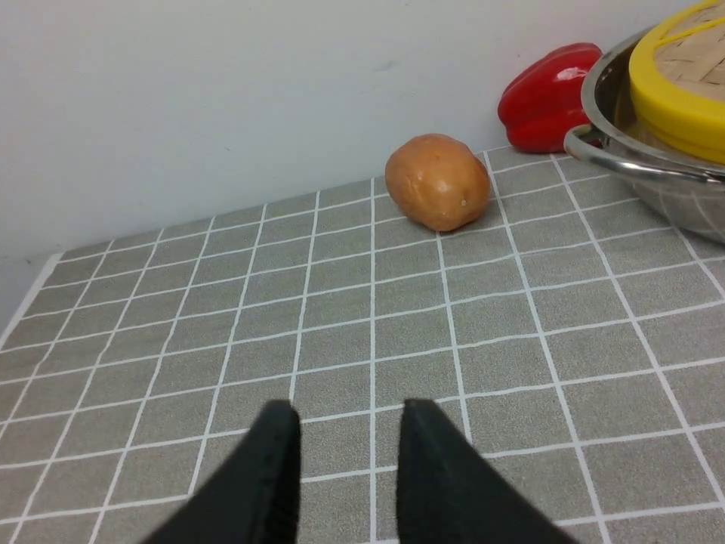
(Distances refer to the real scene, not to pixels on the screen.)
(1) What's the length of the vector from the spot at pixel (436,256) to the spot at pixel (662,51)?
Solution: 0.178 m
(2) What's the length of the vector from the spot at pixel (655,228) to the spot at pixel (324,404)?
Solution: 0.226 m
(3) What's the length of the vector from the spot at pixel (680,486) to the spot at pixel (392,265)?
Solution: 0.221 m
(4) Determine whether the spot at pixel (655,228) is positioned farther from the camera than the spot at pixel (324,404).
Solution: Yep
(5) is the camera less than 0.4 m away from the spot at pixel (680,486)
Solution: Yep
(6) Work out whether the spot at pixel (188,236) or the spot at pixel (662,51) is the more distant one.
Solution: The spot at pixel (188,236)
